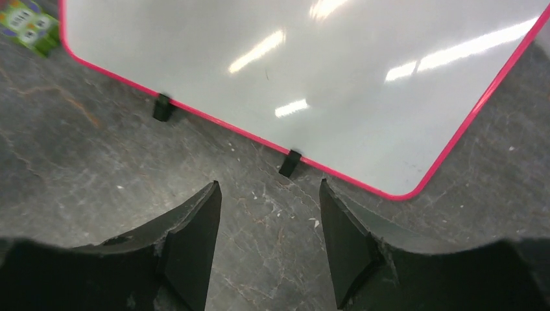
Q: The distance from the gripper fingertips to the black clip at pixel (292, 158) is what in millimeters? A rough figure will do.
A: 142mm
